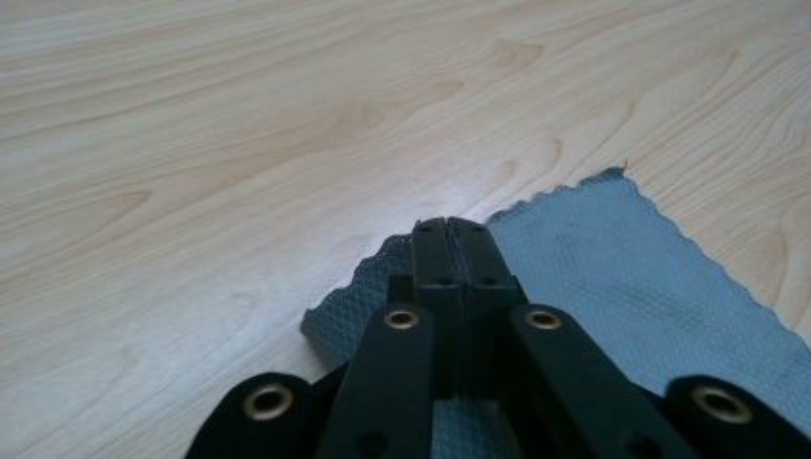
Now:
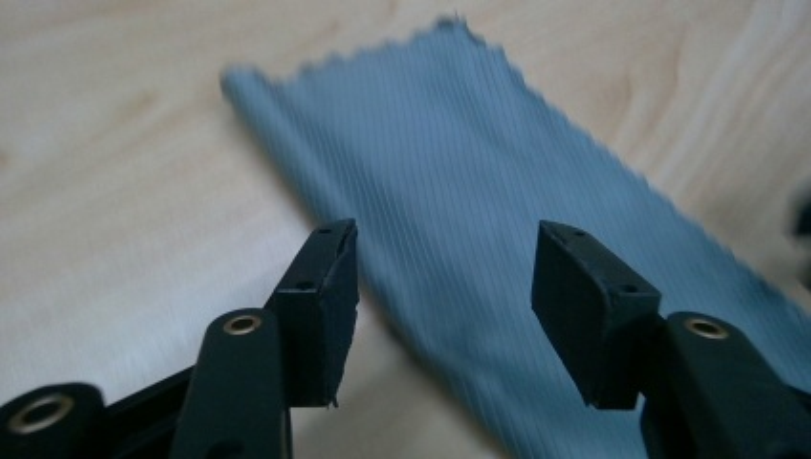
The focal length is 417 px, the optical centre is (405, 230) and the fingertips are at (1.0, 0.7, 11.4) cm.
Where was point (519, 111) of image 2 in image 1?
[682, 267]
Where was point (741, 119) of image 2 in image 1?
out of view
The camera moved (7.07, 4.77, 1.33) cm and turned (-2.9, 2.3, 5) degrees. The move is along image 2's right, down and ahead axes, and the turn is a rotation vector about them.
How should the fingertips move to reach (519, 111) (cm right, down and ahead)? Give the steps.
Match in image 1: (682, 267)
Lens distortion: small
Without the rotation = (682, 267) rotated by (2.9, -2.3, -5) degrees = (659, 222)
Parallax in x = 659 - 519 = 140 px
Pixels from centre = 659 - 405 = 254 px
Depth = (focal length · move right - pixels from centre · move ahead) / parallax = (417 · 7.07 - 254 · 1.33) / 140 = (2948.19 - 337.82) / 140 = 2610.37 / 140 = 18.6 cm
Right of the camera = (x - centre x) · depth / focal length = (519 - 405) · 18.6 / 417 = 5.1 cm
Down from the camera = (y - centre y) · depth / focal length = (111 - 230) · 18.6 / 417 = -5.3 cm
Offset = (right, down, depth) - fingertips = (5.1, -5.3, 18.6) - (1.0, 0.7, 11.4) = (4.1, -6.0, 7.2) cm
Is that point where the fingertips would close? no
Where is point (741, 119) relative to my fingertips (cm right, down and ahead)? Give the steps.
Match in image 1: out of view, so can't triangulate
Depth by eye ≈ 19.4 cm
Right of the camera ≈ 15.8 cm
Down from the camera ≈ -5.2 cm
Offset = (right, down, depth) - fingertips = (15.8, -5.2, 19.4) - (1.0, 0.7, 11.4) = (14.8, -5.9, 8.0) cm
Is that point where the fingertips would close? no
